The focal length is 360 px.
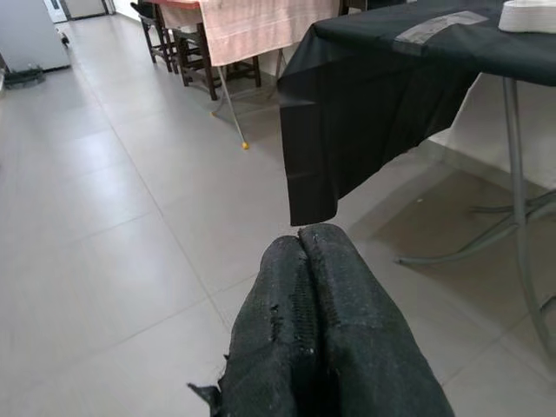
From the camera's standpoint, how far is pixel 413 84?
880 mm

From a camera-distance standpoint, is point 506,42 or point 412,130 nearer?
point 506,42

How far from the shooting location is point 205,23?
119.5cm

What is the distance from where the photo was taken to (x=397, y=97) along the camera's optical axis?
86.9cm

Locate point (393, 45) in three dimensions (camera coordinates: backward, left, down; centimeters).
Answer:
(-61.9, -19.7, -28.7)

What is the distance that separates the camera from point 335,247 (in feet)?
0.265

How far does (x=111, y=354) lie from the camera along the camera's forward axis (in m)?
0.920

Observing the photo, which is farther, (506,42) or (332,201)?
(332,201)

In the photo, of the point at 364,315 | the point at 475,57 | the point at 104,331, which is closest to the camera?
the point at 364,315

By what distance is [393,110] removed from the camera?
35.22 inches

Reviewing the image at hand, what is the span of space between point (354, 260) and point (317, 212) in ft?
2.918

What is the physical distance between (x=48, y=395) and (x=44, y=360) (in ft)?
0.343

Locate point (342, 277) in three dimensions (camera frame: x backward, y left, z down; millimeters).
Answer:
(-71, -12, 14)

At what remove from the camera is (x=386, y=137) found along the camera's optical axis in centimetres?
94.2

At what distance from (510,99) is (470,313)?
546 mm

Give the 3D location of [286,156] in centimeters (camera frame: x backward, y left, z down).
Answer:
(-89.5, -1.2, -13.0)

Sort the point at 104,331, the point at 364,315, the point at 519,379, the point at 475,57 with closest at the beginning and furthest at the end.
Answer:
the point at 364,315 < the point at 475,57 < the point at 519,379 < the point at 104,331

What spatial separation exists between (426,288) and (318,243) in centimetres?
102.4

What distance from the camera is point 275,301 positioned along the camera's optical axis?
6.7cm

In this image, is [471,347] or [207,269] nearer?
[471,347]

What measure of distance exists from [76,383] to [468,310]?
1.021m

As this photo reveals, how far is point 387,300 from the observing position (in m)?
0.069

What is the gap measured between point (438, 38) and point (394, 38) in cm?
7.1
